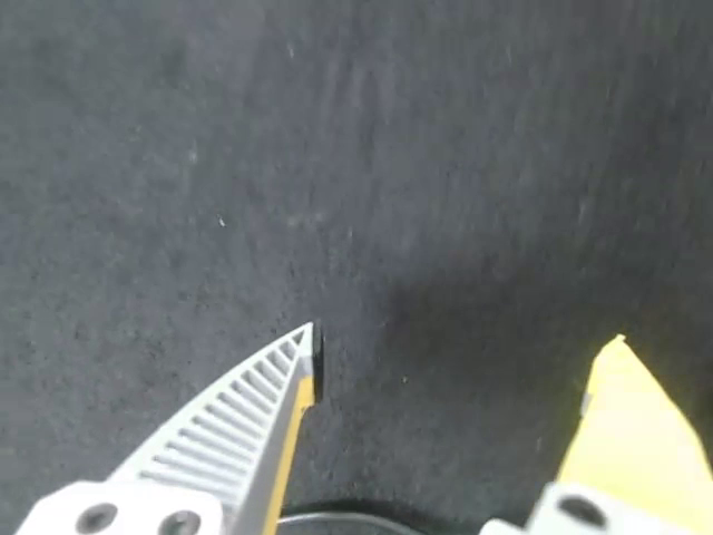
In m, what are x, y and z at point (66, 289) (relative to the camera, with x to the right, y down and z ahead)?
(-0.085, 0.008, 0.155)

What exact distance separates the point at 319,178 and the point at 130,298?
0.222 feet

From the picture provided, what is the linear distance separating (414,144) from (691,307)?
9.7 cm

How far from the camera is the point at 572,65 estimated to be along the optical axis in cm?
15.0

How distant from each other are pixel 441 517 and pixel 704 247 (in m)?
0.114

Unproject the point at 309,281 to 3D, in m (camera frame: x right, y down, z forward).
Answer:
(-0.011, 0.006, 0.154)

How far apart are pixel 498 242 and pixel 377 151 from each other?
46 millimetres

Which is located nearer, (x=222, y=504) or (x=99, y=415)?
(x=222, y=504)

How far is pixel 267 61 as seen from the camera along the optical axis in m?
0.151

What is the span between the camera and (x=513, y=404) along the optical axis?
0.508 feet

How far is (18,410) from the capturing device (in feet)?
0.516

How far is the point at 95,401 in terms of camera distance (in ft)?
0.513

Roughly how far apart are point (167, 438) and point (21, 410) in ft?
0.327

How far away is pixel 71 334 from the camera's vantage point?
0.156 m

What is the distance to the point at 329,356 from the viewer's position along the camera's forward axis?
0.155 meters

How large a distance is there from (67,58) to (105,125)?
0.074 ft

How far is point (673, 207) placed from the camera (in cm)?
15.2

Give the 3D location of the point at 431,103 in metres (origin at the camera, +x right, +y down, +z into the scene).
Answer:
(0.026, -0.047, 0.151)

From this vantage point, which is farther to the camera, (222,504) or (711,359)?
(711,359)

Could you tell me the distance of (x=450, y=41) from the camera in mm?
150

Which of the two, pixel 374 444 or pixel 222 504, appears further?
pixel 374 444
